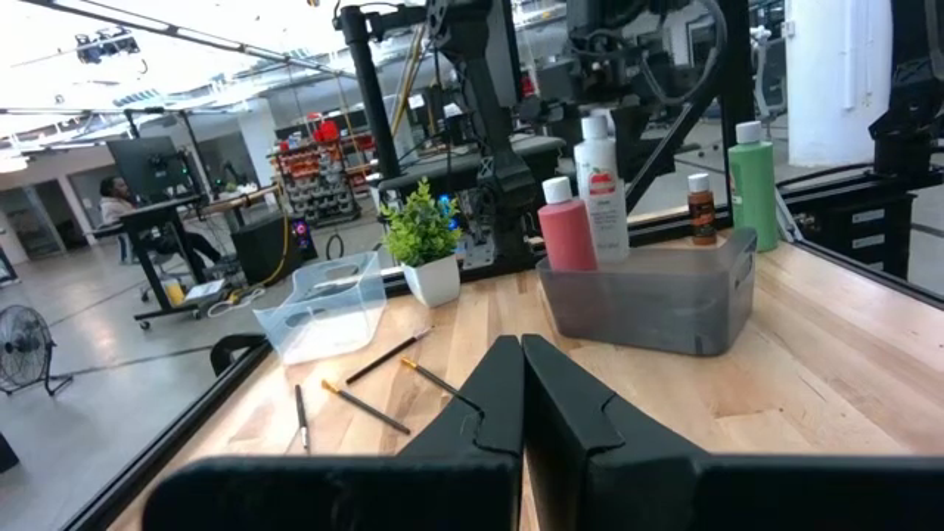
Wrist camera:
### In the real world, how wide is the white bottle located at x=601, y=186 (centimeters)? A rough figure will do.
About 5 cm.

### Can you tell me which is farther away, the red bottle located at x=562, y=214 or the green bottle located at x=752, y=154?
The green bottle.

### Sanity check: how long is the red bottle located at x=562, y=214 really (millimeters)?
About 99 mm.

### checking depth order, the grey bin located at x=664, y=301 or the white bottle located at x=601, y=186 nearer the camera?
The grey bin.

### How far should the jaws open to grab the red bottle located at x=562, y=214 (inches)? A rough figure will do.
About 2 in.

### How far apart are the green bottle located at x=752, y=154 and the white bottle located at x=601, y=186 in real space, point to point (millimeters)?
About 217 mm.

